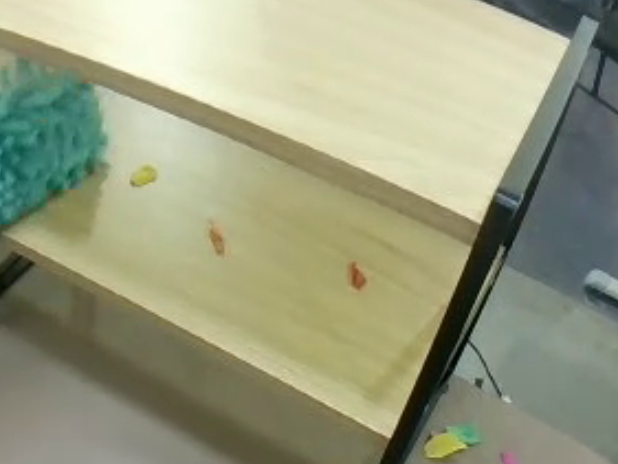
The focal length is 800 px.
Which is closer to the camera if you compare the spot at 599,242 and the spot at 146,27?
The spot at 146,27
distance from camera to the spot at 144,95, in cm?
39.0 centimetres
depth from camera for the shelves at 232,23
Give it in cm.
42.9 centimetres
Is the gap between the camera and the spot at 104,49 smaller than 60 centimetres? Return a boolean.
True
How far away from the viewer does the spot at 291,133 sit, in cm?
36.6 centimetres
